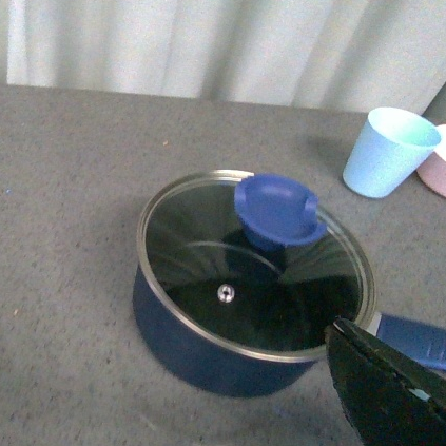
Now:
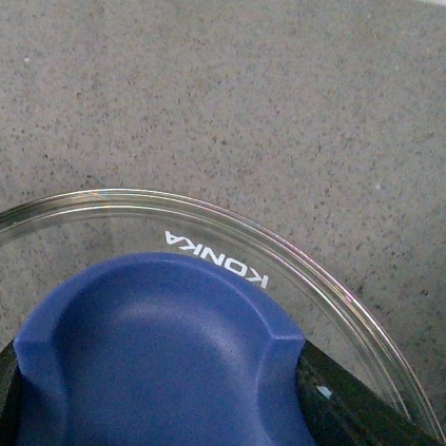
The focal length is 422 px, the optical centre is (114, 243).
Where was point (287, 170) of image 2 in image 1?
[41, 200]
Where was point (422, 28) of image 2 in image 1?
[115, 109]
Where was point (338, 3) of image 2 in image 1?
[70, 100]
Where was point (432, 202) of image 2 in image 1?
[112, 200]
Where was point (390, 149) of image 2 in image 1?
[94, 178]
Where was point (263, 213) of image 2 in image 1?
[29, 223]
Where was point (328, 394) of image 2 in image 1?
on the gripper
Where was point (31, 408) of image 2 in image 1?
on the gripper
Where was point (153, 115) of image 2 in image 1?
out of view
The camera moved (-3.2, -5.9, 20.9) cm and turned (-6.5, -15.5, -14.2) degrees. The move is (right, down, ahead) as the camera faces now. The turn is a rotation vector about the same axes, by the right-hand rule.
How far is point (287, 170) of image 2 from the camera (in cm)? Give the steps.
In image 1: (41, 200)
Lens distortion: small
Without the rotation = (41, 200) rotated by (6.5, 15.5, 14.2) degrees = (174, 149)
Parallax in x = 174 − 287 = -113 px
Pixels from centre = 174 − 114 = 60 px
Depth = (focal length × move right − pixels from centre × move ahead) / parallax = (422 × (-3.2) − 60 × 20.9) / (-113) = (-1350.4 − 1254) / (-113) = -2604.4 / (-113) = 23.0 cm
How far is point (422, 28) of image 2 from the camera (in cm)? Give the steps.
In image 1: (115, 109)
Lens distortion: small
Without the rotation = (115, 109) rotated by (6.5, 15.5, 14.2) degrees = (277, 66)
Parallax in x = 277 − 422 = -145 px
Pixels from centre = 277 − 114 = 163 px
Depth = (focal length × move right − pixels from centre × move ahead) / parallax = (422 × (-3.2) − 163 × 20.9) / (-145) = (-1350.4 − 3406.7) / (-145) = -4757.1 / (-145) = 32.8 cm
